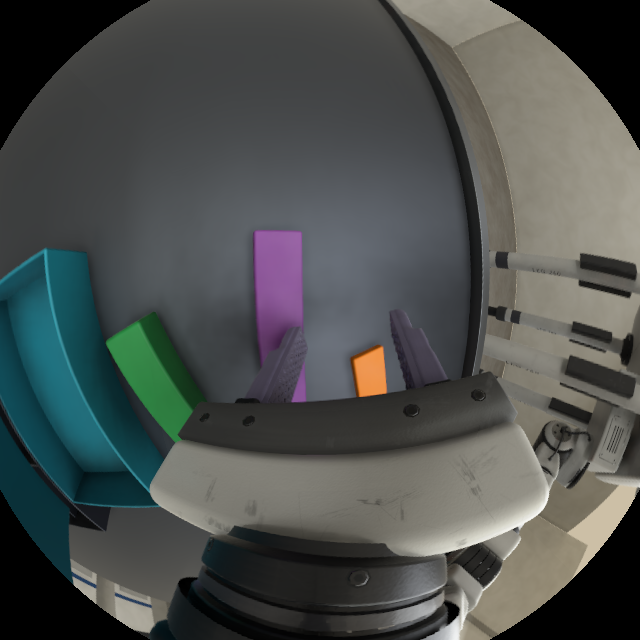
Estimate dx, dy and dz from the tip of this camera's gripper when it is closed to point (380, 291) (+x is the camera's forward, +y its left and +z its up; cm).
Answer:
(4.5, -3.8, 3.4)

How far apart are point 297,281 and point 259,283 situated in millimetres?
27

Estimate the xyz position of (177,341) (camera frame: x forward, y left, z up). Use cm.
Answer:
(13.3, 10.2, -1.5)

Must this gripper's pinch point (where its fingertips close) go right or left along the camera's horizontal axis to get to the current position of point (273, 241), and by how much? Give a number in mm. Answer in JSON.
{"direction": "left", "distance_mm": 50}

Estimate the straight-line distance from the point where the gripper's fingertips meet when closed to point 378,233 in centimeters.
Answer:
9.8

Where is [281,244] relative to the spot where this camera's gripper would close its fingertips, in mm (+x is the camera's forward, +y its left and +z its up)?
(-8, 45, 60)

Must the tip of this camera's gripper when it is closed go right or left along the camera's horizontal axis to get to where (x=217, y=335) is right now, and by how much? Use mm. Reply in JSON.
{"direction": "left", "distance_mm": 92}

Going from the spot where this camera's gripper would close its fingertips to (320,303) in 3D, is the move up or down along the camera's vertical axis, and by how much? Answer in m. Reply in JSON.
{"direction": "up", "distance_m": 0.021}

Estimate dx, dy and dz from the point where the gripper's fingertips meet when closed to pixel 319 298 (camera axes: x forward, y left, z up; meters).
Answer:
(0.021, 0.019, 0.025)

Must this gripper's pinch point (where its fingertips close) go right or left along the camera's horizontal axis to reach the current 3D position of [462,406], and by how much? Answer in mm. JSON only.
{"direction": "right", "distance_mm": 20}

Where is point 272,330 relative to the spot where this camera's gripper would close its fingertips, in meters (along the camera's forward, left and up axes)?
(0.002, 0.053, 0.000)

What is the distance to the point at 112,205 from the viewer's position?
0.292 feet

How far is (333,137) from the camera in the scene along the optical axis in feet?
0.475

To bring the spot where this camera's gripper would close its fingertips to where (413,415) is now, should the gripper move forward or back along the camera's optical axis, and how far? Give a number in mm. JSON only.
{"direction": "back", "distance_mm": 101}

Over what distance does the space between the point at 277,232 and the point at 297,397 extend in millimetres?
130

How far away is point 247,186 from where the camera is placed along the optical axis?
0.427ft

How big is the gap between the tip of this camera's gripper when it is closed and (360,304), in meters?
0.047

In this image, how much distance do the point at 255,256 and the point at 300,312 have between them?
5.2 centimetres

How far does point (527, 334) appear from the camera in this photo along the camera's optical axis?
228.5 centimetres

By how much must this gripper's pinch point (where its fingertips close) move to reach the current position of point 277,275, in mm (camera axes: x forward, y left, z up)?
(-5, 48, 38)
